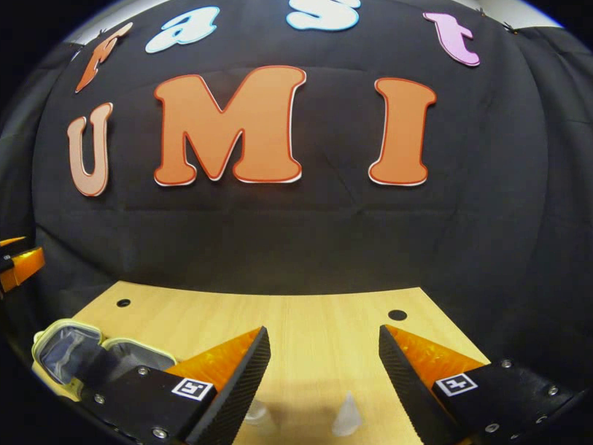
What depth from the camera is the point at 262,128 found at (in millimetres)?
454

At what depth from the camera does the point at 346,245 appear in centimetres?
58.6

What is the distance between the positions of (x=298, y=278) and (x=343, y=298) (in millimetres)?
153

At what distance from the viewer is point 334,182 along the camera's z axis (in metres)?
0.514

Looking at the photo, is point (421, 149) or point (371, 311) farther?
point (371, 311)

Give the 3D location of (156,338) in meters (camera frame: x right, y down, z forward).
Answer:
(-0.356, 0.319, 0.434)

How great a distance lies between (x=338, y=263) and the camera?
2.003 ft

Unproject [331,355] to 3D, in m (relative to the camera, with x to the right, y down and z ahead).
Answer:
(0.069, 0.321, 0.420)

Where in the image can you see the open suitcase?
[68, 341]

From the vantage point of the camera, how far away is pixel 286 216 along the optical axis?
21.50 inches

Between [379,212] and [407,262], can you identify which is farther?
[407,262]

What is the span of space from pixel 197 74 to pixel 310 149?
0.344 metres

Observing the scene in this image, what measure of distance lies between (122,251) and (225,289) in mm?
361

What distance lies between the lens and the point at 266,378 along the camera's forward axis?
0.356m

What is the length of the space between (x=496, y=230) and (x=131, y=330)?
108.6cm

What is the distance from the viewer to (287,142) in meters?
0.471

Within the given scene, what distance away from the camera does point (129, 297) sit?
58.9cm
